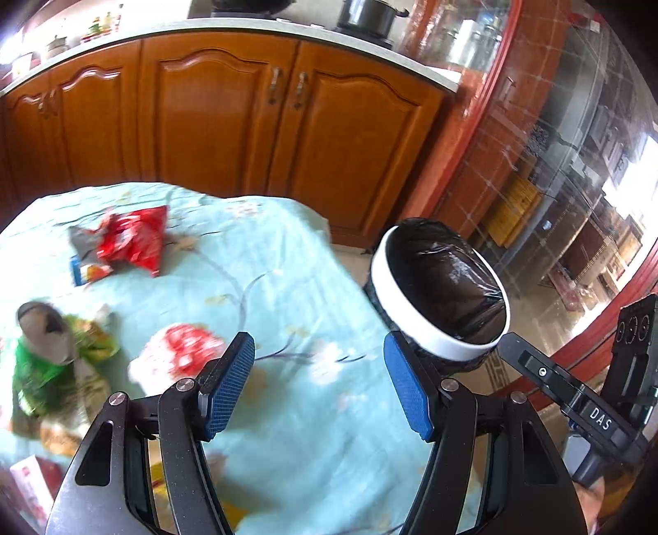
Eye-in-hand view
which one is more distant the surface at (237, 228) or the surface at (475, 96)
A: the surface at (475, 96)
B: the surface at (237, 228)
Answer:
A: the surface at (475, 96)
Estimate how far the surface at (237, 228) lies from the surface at (475, 96) in the physical scene.
A: 0.21 m
B: 0.40 m
C: 0.11 m
D: 0.76 m
Answer:
D: 0.76 m
What is the depth value of the surface at (134, 227)?
A: 0.20 m
B: 0.38 m
Answer:
A: 0.20 m
The surface at (219, 235) or the surface at (427, 341), which one's closer?
A: the surface at (219, 235)
B: the surface at (427, 341)
Answer:
B: the surface at (427, 341)
Give me the range from the camera to the surface at (205, 214).
A: 0.13 m
B: 0.30 m
C: 0.19 m
Answer:
B: 0.30 m
